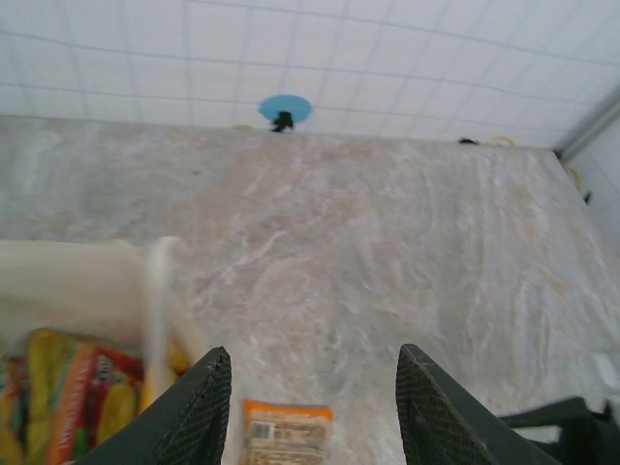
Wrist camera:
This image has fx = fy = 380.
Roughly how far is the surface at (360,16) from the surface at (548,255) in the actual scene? 19.2 in.
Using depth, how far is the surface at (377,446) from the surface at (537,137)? 28.0 in.
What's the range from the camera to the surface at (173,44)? 20.2 in.
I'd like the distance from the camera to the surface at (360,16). 20.5 in.
